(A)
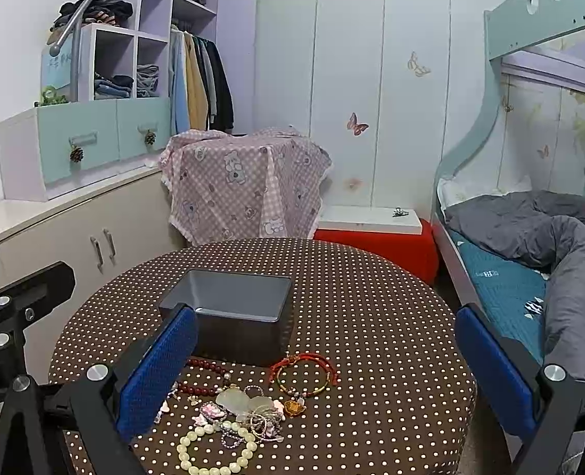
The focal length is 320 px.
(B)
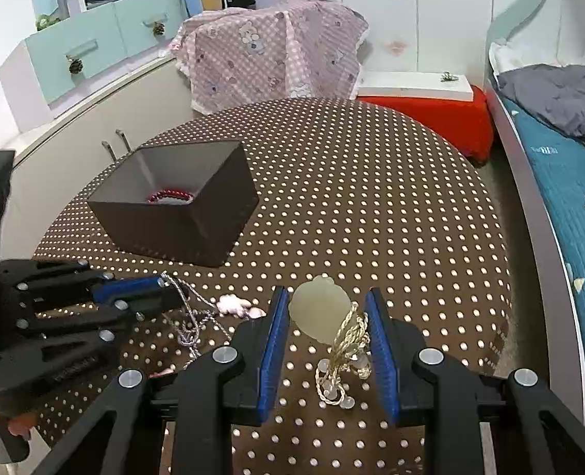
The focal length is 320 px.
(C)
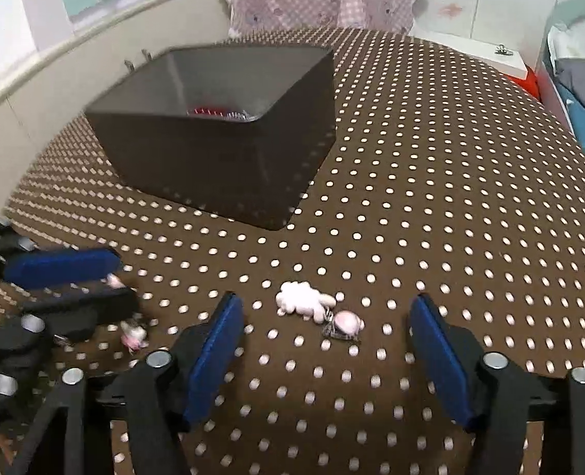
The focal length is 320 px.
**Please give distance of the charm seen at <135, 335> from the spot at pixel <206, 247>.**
6.1 centimeters

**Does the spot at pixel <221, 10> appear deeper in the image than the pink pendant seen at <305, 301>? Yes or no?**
yes

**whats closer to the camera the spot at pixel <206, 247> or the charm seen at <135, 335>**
the charm seen at <135, 335>

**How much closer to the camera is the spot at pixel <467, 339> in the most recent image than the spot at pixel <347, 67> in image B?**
118.1 centimeters

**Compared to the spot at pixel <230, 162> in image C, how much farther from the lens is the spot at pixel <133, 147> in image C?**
2.6 centimeters

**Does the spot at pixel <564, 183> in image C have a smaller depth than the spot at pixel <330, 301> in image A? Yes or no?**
yes

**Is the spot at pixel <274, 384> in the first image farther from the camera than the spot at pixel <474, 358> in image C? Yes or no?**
yes

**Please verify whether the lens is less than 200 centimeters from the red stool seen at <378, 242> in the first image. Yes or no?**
yes

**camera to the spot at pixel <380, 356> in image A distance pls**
33.9 centimeters

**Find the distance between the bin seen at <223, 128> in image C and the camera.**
12.5 centimeters

